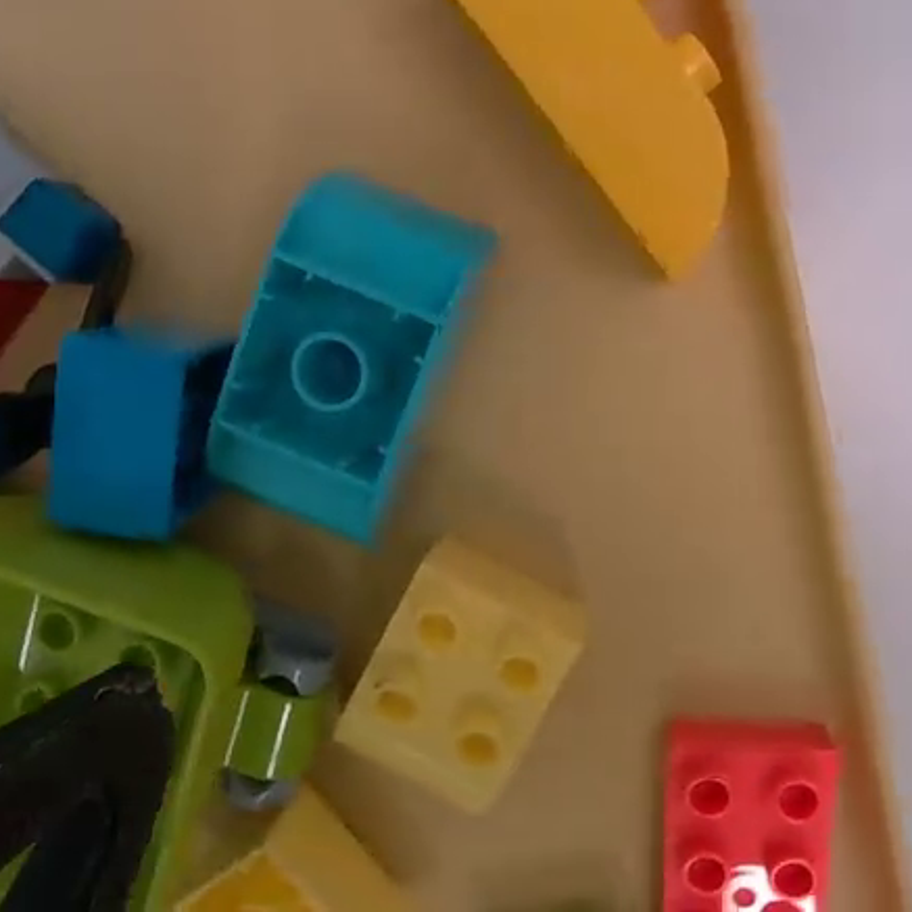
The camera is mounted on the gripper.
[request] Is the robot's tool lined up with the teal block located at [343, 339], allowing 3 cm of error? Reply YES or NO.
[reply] NO.
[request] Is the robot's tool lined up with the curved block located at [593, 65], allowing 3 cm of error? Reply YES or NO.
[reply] NO.
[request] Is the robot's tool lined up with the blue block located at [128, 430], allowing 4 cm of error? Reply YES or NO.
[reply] NO.
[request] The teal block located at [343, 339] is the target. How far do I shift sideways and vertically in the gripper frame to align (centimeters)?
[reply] The sideways and vertical offset from the gripper's axis to the teal block located at [343, 339] is 3.6 cm left and 2.5 cm up.
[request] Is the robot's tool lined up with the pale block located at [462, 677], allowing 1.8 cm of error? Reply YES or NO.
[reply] NO.
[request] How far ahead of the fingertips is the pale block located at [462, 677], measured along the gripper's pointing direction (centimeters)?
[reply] About 4.0 cm along the axis.
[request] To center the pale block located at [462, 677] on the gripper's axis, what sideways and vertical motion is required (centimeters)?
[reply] The gripper should go 1.7 cm left and 3.3 cm down.
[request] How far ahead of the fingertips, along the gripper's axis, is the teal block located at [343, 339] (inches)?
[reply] 2.3 in in the pointing direction.
